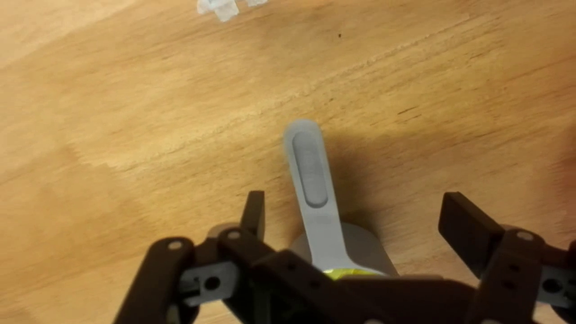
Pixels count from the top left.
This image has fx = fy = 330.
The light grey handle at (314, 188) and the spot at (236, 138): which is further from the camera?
Comparing how far the light grey handle at (314, 188) and the spot at (236, 138) are from the camera, the farther is the spot at (236, 138).
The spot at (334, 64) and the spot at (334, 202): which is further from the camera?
Comparing how far the spot at (334, 64) and the spot at (334, 202) are from the camera, the farther is the spot at (334, 64).
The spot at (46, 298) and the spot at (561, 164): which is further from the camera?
Comparing how far the spot at (46, 298) and the spot at (561, 164) are from the camera, the farther is the spot at (46, 298).
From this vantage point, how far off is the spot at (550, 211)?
From the lens, the spot at (550, 211) is about 23.3 centimetres away.
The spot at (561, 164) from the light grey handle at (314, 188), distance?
The distance of the spot at (561, 164) from the light grey handle at (314, 188) is about 17.5 centimetres.
